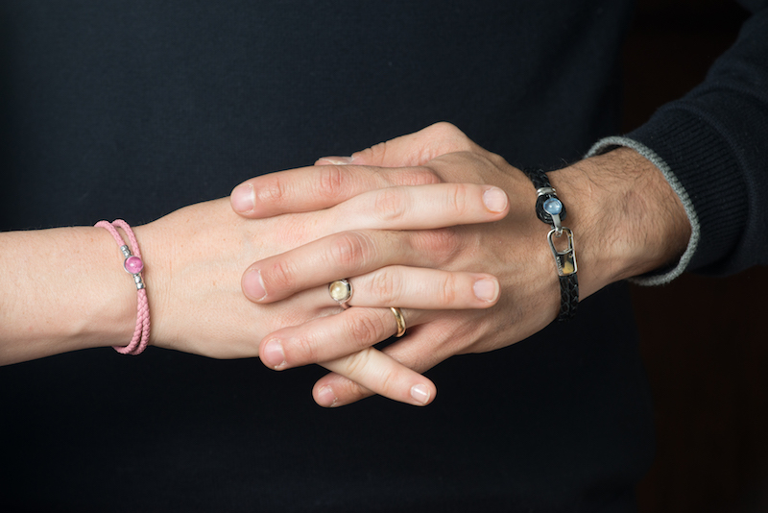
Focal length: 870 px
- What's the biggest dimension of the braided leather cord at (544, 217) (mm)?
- I'd put the braided leather cord at (544, 217) at 69 mm.
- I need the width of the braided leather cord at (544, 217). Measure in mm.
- Close to 10 mm.
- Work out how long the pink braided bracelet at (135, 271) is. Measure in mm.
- Best guess, 56 mm.
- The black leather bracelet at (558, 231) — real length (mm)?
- Somewhere around 67 mm.
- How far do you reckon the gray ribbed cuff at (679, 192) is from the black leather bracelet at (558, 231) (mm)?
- It comes to 73 mm.
